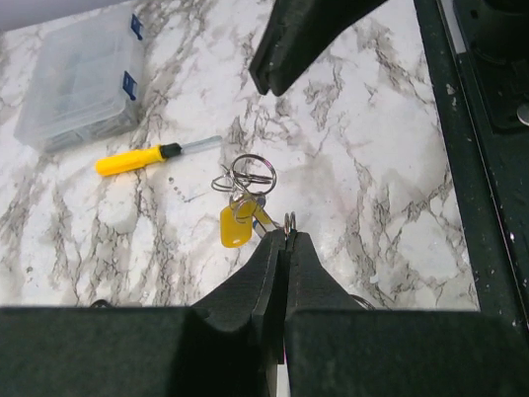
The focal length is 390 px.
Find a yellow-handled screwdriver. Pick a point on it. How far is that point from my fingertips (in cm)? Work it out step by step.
Where the fingertips would meet: at (288, 242), depth ≈ 14.9 cm
Yellow-handled screwdriver: at (135, 159), depth ≈ 41.0 cm
Forward = object depth - fingertip depth = 41.0 - 14.9 = 26.1 cm
Right of the fingertips ≈ -17.5 cm
Down from the fingertips ≈ -5.5 cm
Distance = √(forward² + right² + down²) = √(26.1² + (-17.5)² + (-5.5)²) = 31.9 cm
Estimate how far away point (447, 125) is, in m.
0.36
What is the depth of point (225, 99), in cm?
44.7
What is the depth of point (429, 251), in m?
0.30
